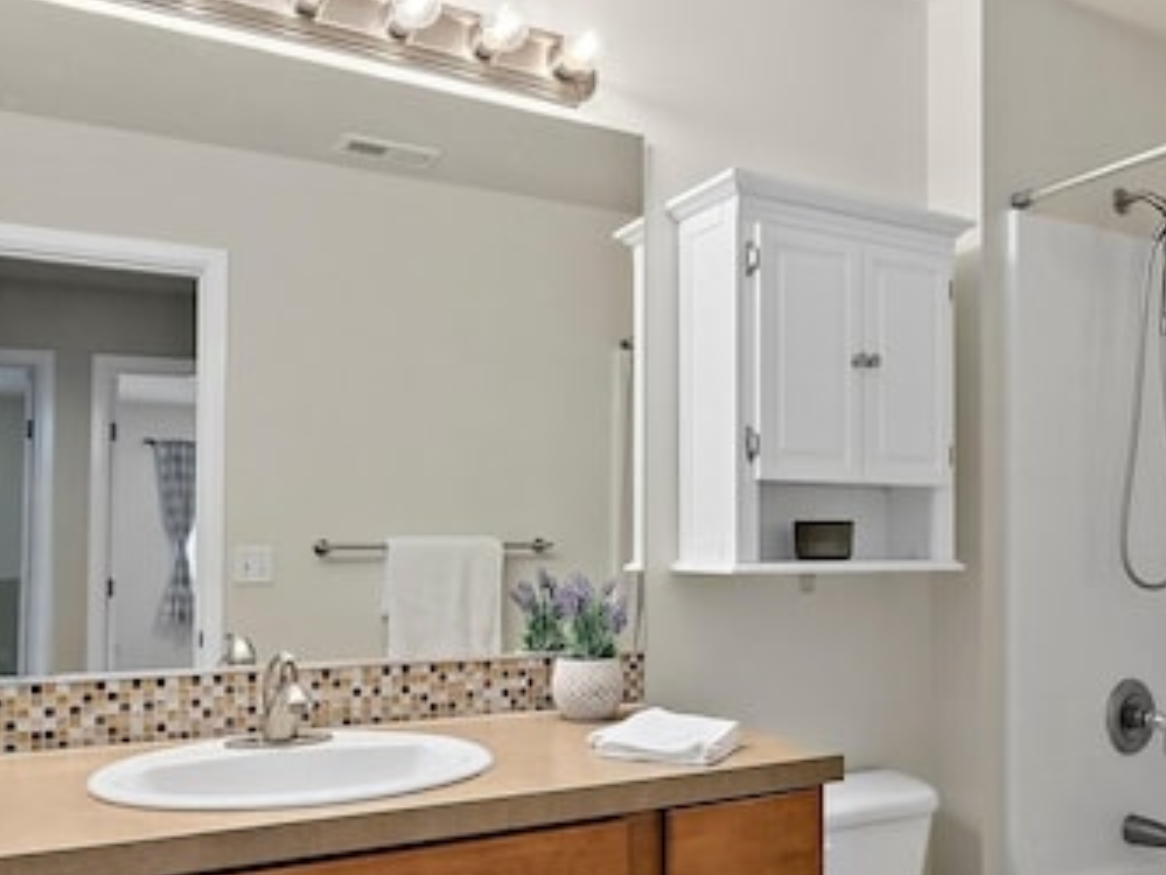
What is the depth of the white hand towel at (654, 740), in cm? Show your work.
Edges: (595, 730), (737, 745)
Real size ~ 21.4 cm
Size in the image = sqrt((737 - 595)**2 + (745 - 730)**2) = 143 px
Focal length ~ 1090 px
Depth = focal length * real size / size in the image = 1090 * 21.4 / 143 = 163.1 cm
